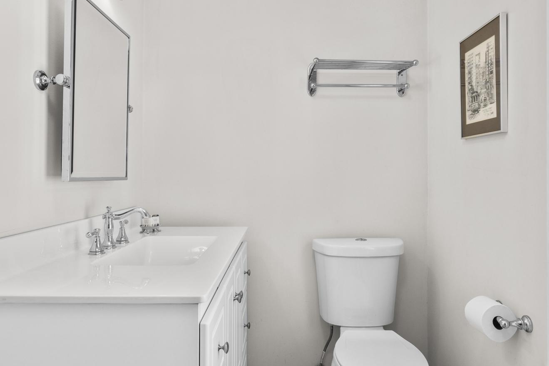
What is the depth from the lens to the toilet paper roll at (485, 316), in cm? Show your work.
Opposite edges: (469, 300), (514, 334)
Physical size parallel to the image plane: about 18.6 cm
Size in pixels = sqrt((514 - 469)^2 + (334 - 300)^2) = 56 px
Focal length: about 380 px
Depth = focal length * physical size / size in pixels = 380 * 18.6 / 56 = 126.2 cm
